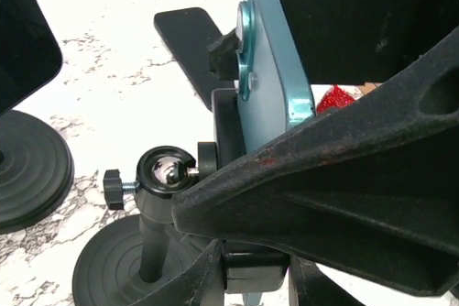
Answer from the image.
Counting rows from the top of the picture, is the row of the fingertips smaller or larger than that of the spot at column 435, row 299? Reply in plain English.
The row number is smaller for the fingertips.
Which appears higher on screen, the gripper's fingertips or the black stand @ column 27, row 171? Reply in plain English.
In the camera image, the black stand @ column 27, row 171 appears higher than the gripper's fingertips.
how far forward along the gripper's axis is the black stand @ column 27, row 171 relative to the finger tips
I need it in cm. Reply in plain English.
Looking down the gripper's axis, the fingertips are behind the black stand @ column 27, row 171 by 12 cm.
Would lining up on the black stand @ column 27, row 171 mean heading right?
No.
